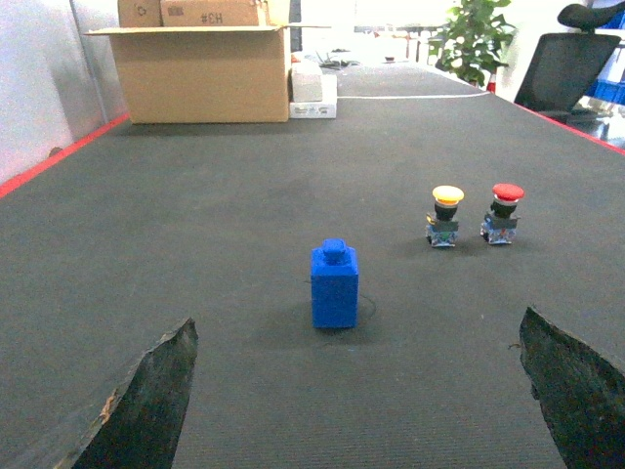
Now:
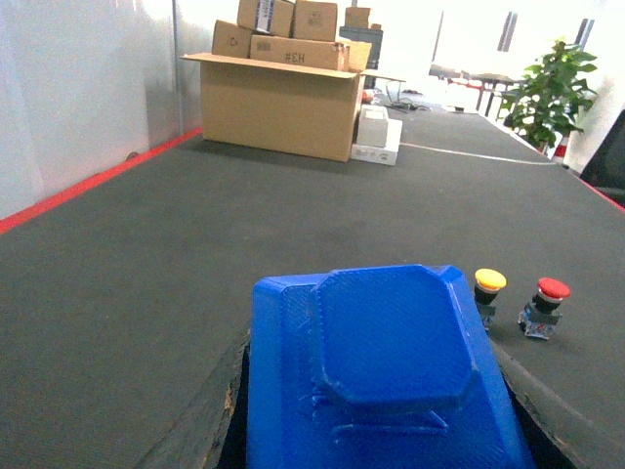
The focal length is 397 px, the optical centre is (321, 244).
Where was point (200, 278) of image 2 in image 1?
[155, 254]
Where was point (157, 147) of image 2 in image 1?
[82, 138]
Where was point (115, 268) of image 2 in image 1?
[58, 261]
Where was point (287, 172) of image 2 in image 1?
[227, 140]
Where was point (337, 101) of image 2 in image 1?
[265, 58]
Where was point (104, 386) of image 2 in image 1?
[69, 375]
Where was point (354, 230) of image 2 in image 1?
[306, 182]
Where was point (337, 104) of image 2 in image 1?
[266, 61]
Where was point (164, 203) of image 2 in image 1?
[101, 191]
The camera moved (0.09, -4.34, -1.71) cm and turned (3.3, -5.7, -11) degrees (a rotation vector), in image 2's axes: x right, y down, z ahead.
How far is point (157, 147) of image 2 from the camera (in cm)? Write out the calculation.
Match in image 1: (82, 138)
Lens distortion: small
With the camera's turn undone = (82, 138) rotated by (-3.3, 5.7, 11) degrees = (156, 130)
Shift in y = 130 - 147 = -17 px
Pixels from centre = 130 - 244 = -114 px
Depth = (focal length * move down - pixels from centre * move ahead) / shift = (397 * (-4.34) - (-114) * (-1.71)) / (-17) = (-1722.98 - 194.94) / (-17) = -1917.92 / (-17) = 112.8 cm
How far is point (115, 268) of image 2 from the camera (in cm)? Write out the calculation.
Match in image 1: (58, 261)
Lens distortion: small
With the camera's turn undone = (58, 261) rotated by (-3.3, 5.7, 11) degrees = (111, 238)
Shift in y = 238 - 268 = -30 px
Pixels from centre = 238 - 244 = -6 px
Depth = (focal length * move down - pixels from centre * move ahead) / shift = (397 * (-4.34) - (-6) * (-1.71)) / (-30) = (-1722.98 - 10.26) / (-30) = -1733.24 / (-30) = 57.8 cm
